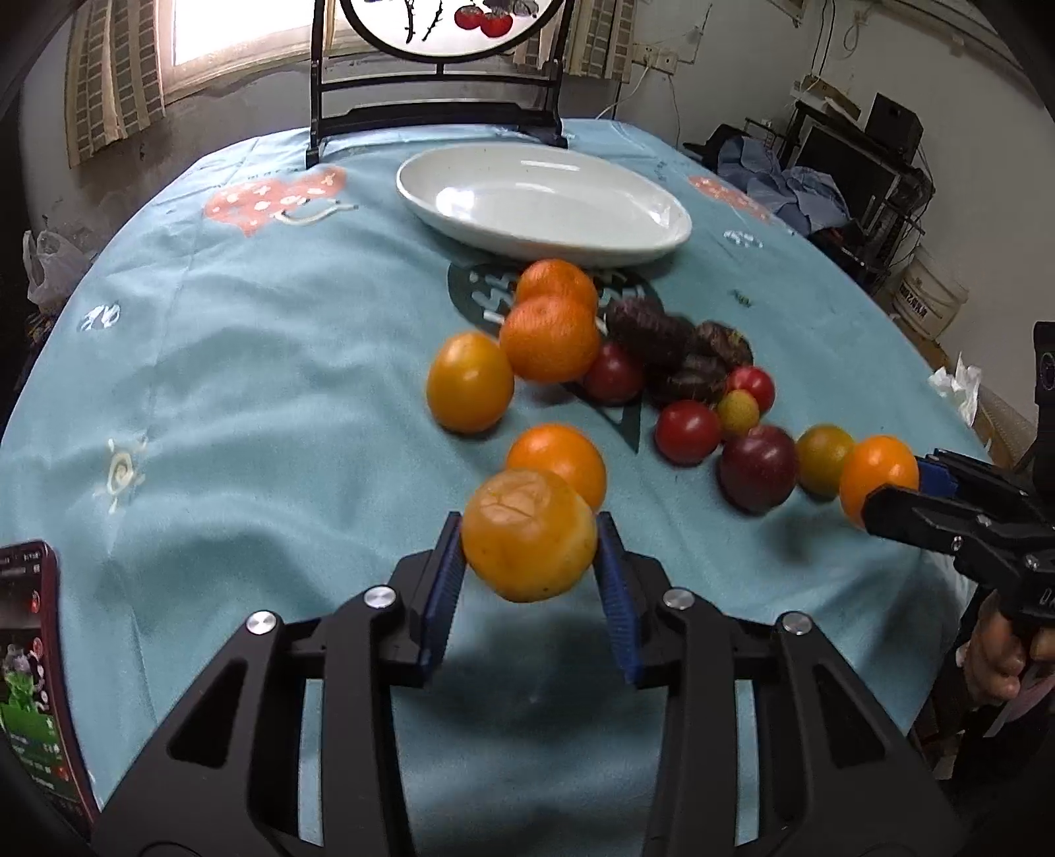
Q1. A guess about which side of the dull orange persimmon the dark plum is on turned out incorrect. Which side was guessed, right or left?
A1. left

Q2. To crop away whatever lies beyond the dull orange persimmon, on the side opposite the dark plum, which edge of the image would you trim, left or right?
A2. left

